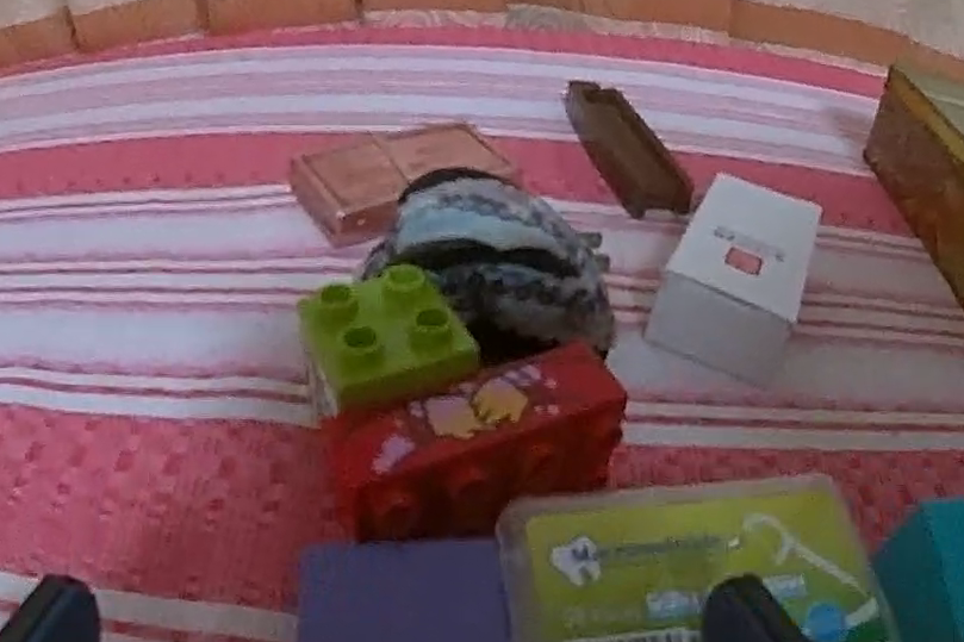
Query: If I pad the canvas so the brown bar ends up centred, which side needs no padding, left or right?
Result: left
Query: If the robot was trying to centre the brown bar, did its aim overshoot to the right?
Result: no
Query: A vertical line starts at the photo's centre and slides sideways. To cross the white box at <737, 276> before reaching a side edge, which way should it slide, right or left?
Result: right
